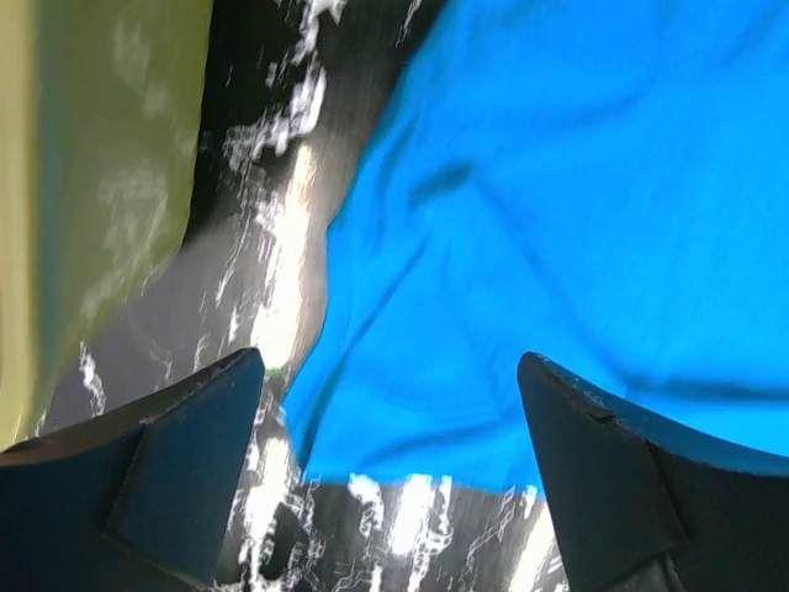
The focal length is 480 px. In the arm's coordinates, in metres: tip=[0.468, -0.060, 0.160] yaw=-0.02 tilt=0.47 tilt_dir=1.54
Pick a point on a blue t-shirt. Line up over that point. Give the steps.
Blue t-shirt: pixel (555, 210)
Where the gripper would land: (391, 242)
Gap right in the image ≈ 0.092 m
Gap up in the image ≈ 0.020 m
Image right, in the arm's axes = (cos(yaw), sin(yaw)) = (cos(-0.02), sin(-0.02)) = (1.000, -0.020)
Image up, in the arm's axes = (-sin(yaw), cos(yaw)) = (0.020, 1.000)
Move = gap right × image right + gap up × image up = 0.092 × (1.000, -0.020) + 0.020 × (0.020, 1.000) = (0.092, 0.018) m
Target = tip + move = (0.468, -0.060) + (0.092, 0.018) = (0.560, -0.042) m
Distance to move = √(0.092² + 0.018²) = 0.094 m
Lined up to begin with (within 0.02 m)? 0.094 ≥ 0.02, so no
